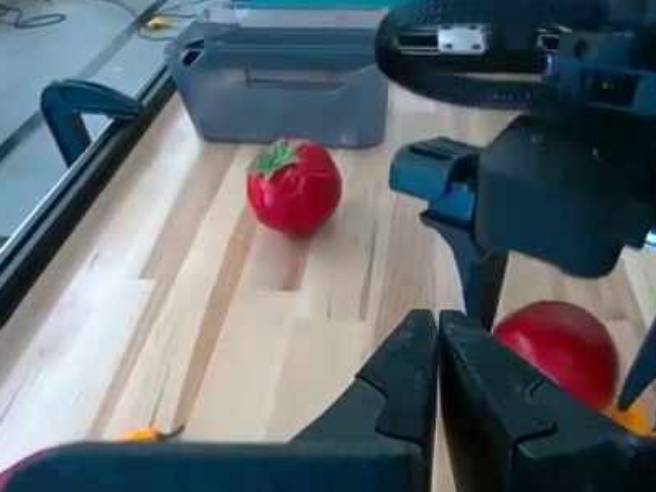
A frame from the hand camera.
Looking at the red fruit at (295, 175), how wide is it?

about 6.5 cm

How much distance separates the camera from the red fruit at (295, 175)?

about 36.0 cm

